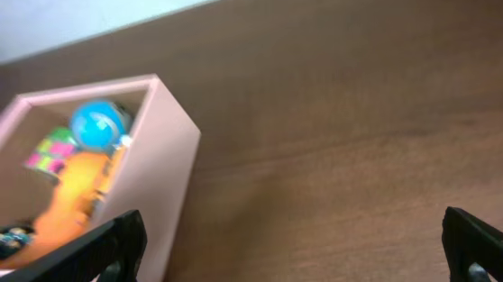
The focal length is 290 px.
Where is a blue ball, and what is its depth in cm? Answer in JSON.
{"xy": [101, 121], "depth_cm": 30.0}
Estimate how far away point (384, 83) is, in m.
0.363
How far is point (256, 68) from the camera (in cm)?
43.7
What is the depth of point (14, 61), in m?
0.631
